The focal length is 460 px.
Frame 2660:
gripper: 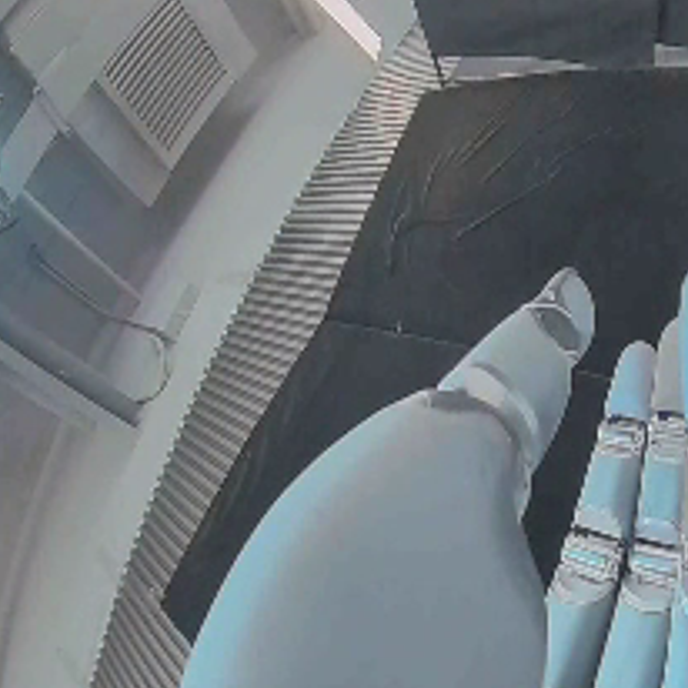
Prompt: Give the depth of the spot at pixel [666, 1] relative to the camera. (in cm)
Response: 77.0 cm

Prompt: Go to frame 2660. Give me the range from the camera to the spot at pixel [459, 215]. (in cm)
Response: 106.3 cm

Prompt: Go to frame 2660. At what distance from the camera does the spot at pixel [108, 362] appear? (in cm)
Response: 199.9 cm

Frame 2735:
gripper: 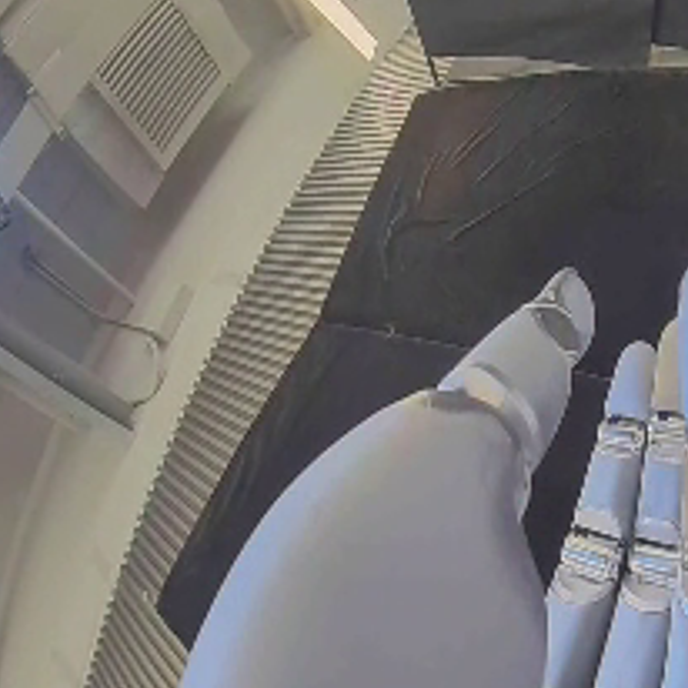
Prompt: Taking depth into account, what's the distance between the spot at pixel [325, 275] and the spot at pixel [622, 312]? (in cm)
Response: 85.5 cm

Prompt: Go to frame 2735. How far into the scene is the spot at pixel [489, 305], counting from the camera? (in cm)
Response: 89.6 cm

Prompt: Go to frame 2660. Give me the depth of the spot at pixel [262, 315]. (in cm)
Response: 148.8 cm

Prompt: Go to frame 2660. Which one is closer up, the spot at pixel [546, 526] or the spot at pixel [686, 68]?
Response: the spot at pixel [546, 526]

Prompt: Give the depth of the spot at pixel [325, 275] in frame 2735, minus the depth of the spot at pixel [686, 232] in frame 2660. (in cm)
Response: 68.5 cm

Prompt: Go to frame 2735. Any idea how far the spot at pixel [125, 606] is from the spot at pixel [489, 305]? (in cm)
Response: 134.5 cm

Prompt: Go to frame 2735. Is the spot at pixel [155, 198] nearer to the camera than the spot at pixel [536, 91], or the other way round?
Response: the spot at pixel [536, 91]

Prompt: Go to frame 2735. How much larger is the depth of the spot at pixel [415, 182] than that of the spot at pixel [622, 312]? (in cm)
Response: 51.9 cm

